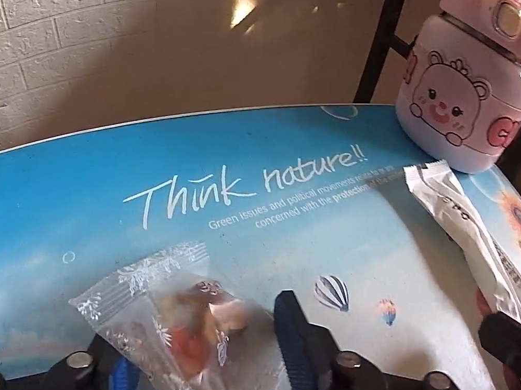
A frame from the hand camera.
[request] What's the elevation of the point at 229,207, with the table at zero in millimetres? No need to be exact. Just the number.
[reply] 0
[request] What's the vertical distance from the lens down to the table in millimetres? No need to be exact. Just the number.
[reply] 124
